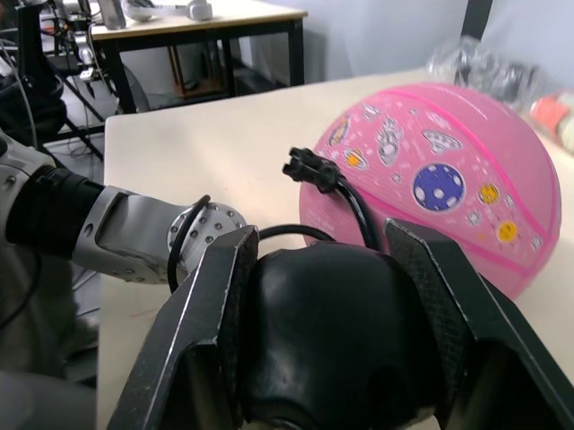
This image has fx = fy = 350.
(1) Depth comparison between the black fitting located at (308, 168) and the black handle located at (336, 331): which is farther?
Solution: The black fitting
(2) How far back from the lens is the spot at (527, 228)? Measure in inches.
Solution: About 7.9 inches
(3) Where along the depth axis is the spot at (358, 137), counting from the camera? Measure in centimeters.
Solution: About 22.2 centimeters
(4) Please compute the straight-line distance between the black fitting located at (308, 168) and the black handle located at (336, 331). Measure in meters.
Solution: About 0.146 meters
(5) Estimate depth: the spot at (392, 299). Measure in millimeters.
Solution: About 72 millimeters
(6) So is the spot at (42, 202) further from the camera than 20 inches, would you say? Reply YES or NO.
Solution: NO
